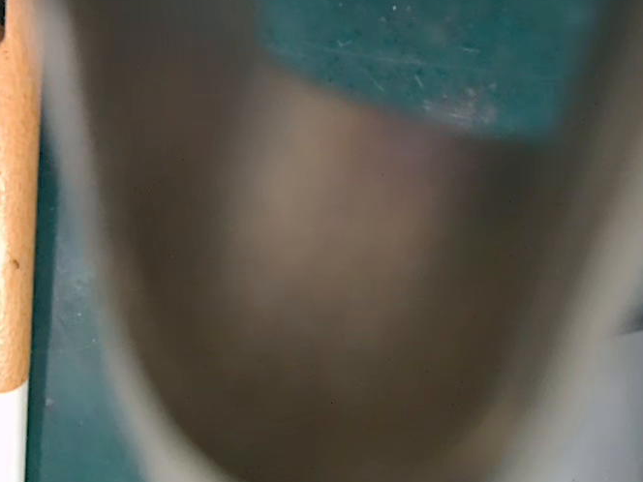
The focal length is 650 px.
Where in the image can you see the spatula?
[341, 303]

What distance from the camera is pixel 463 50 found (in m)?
0.151

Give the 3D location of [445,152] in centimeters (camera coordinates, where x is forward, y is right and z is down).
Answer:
(16.2, 3.1, -2.2)

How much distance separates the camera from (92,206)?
17.6cm

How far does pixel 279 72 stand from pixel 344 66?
1.6 centimetres

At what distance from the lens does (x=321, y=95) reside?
15.8 centimetres

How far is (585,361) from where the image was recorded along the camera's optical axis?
18.7cm

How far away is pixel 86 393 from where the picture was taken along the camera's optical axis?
209mm

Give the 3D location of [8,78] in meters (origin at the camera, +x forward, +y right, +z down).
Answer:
(0.148, -0.074, -0.036)

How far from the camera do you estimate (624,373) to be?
0.188 metres

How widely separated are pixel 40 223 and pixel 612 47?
6.08 inches

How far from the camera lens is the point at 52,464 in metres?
0.224

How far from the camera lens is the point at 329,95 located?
158mm
